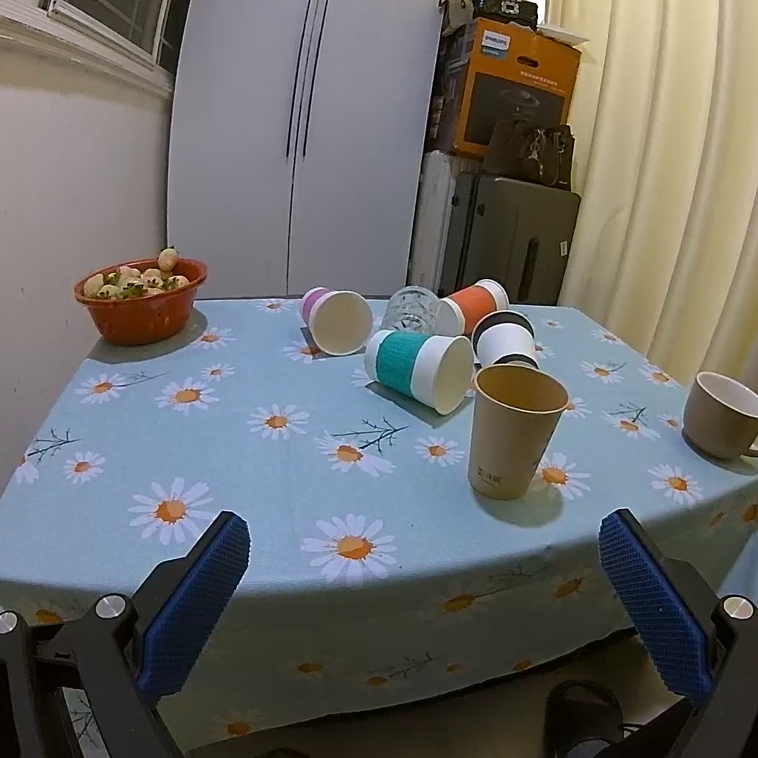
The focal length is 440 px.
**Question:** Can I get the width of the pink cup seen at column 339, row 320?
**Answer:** 7.9 centimetres.

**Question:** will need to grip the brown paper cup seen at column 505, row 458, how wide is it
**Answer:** 5.7 centimetres.

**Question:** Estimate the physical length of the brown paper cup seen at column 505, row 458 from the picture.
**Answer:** 10.3 centimetres.

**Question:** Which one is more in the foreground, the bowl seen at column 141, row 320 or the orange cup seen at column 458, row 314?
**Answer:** The bowl.

